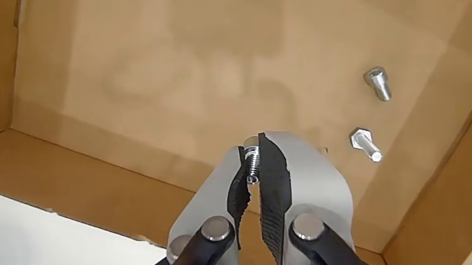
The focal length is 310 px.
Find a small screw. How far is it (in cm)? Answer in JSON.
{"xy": [377, 77], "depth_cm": 18.8}
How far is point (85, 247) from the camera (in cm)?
25.6
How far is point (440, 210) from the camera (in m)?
0.206
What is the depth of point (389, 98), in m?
0.197
